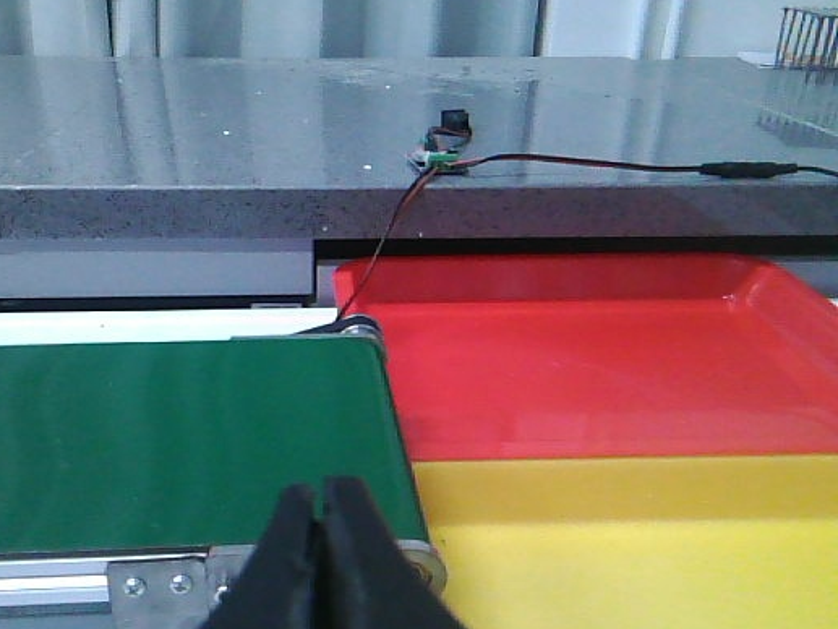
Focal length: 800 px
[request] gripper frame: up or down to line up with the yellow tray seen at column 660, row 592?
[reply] You'd move down.
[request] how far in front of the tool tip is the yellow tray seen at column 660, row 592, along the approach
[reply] Roughly 185 millimeters ahead of the tips.
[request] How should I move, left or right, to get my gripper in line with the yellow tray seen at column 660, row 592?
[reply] For the yellow tray seen at column 660, row 592, it's right.
